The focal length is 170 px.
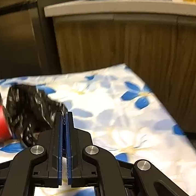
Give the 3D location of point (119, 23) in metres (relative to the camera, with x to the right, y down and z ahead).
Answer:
(0.106, -0.327, 0.694)

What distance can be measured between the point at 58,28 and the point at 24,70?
0.296m

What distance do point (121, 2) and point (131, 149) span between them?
616 millimetres

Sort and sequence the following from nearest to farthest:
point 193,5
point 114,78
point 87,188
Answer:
point 87,188, point 114,78, point 193,5

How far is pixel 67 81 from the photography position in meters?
0.420

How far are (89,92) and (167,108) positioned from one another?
649 mm

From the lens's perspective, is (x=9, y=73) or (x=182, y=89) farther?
(x=9, y=73)

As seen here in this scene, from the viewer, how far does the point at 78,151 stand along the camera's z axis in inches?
3.54

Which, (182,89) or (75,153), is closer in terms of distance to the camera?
(75,153)

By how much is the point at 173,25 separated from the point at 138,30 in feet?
0.556

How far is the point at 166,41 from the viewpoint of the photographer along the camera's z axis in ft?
2.208

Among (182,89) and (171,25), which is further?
(182,89)

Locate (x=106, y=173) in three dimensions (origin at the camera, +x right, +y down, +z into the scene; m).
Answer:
(0.005, 0.035, 0.072)

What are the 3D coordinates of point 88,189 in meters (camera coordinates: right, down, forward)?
(-0.006, 0.105, 0.172)

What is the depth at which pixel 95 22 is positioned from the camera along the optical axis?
72.3cm

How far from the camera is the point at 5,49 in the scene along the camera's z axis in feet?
2.631

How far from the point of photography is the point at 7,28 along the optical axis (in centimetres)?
71.8

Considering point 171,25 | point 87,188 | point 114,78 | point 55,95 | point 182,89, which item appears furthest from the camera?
point 182,89

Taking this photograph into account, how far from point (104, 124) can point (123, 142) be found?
0.050 meters

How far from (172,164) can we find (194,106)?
743 mm

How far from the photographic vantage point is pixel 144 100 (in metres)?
0.336

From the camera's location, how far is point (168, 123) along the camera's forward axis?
276 mm

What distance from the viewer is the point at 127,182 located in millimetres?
78
